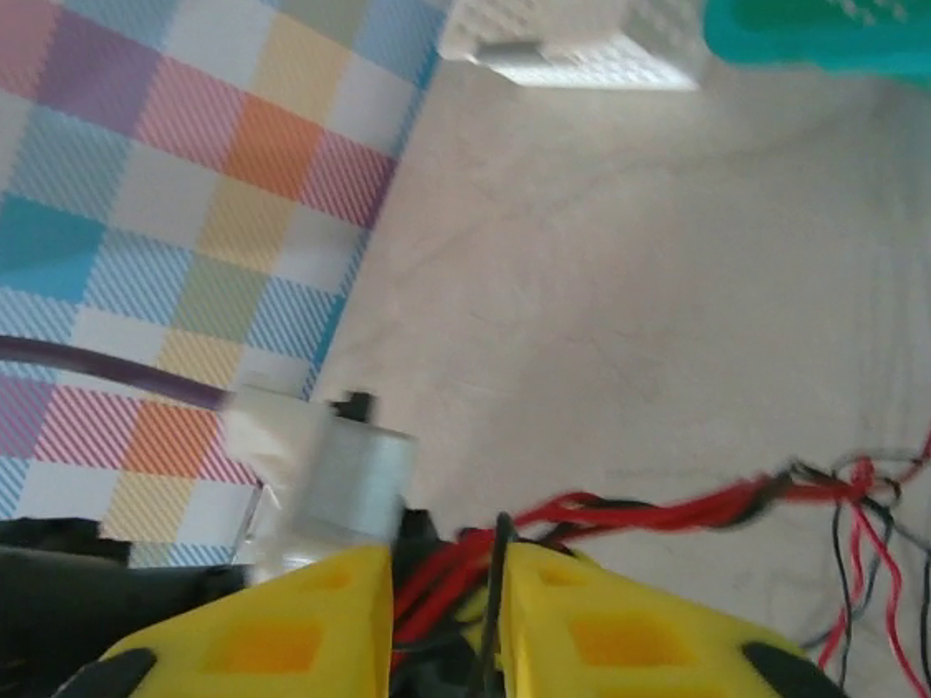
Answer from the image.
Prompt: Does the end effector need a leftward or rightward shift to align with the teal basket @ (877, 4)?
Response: right

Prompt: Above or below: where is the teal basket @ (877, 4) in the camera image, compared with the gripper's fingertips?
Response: above

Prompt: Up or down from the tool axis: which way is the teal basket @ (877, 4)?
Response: up

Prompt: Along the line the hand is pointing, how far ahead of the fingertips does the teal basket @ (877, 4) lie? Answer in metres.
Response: approx. 0.235 metres

